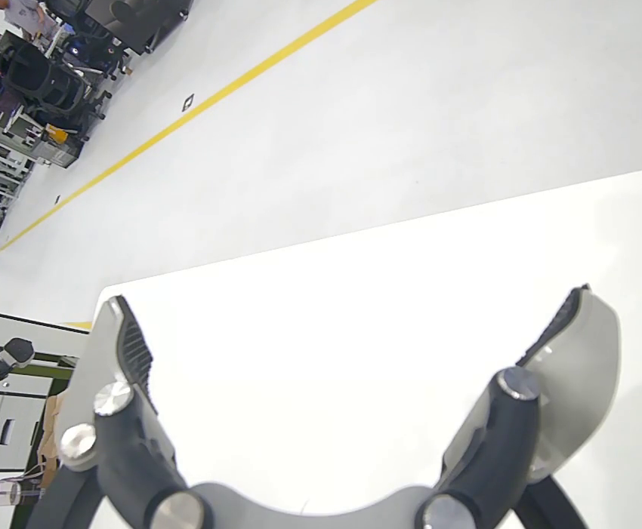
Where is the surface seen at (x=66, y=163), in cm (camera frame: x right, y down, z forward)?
(-278.4, -109.9, 380.4)

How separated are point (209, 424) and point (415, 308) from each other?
1.067 feet

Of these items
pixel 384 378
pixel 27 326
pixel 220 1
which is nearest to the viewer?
pixel 384 378

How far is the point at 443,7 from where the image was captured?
4.288ft

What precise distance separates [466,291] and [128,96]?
13.175 feet

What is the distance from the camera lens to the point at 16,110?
334.1cm

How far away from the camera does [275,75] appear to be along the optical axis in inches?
74.42

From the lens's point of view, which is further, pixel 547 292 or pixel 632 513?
pixel 547 292

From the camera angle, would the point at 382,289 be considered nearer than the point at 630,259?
No

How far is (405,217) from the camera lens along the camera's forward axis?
1.113 m

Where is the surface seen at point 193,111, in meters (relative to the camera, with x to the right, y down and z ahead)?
(-0.861, -1.015, 2.364)

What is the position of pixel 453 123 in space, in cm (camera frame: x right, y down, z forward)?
(40.8, -44.7, 111.7)

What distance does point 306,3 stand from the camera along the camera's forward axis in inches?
76.85

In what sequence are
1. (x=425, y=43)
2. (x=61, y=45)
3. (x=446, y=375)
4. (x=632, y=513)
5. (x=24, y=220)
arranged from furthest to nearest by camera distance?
(x=24, y=220) > (x=61, y=45) > (x=425, y=43) > (x=446, y=375) > (x=632, y=513)

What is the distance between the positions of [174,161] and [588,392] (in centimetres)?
251.4

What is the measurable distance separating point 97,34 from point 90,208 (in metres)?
1.791

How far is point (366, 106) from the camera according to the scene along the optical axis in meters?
1.386

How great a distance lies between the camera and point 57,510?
68mm

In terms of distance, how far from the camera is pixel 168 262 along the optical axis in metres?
1.902

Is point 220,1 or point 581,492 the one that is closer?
point 581,492

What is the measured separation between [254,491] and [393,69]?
144.3 centimetres

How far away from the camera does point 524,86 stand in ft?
3.283

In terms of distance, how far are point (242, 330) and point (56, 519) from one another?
1.405 ft
